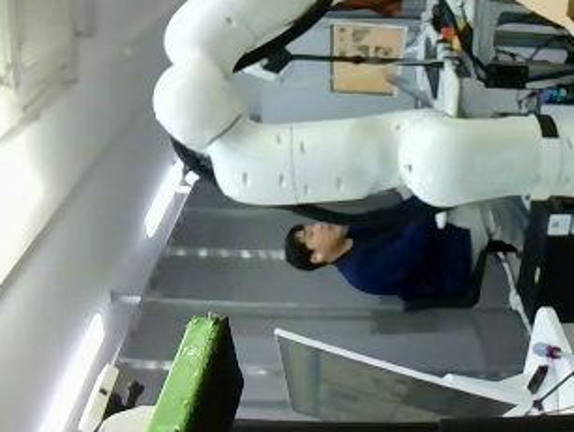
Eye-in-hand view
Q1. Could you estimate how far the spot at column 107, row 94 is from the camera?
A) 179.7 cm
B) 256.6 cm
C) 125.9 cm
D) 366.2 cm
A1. D)

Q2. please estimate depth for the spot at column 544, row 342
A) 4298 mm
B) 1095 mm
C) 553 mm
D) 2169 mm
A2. B)

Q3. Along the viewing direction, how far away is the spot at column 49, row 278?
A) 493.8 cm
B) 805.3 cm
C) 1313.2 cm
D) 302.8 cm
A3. D)

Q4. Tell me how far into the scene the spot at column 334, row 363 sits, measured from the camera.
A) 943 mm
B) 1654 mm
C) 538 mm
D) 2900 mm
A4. A)

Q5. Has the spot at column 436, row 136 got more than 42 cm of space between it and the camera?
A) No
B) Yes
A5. B)

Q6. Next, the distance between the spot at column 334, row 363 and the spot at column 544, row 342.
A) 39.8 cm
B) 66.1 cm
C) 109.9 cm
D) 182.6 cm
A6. A)

